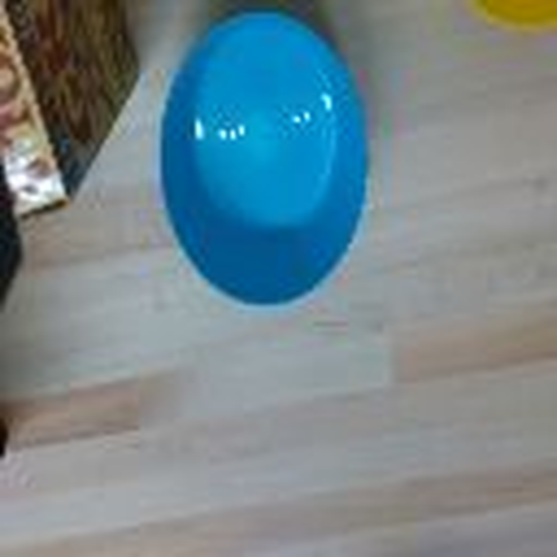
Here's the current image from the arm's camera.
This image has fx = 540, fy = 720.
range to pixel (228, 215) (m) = 0.366
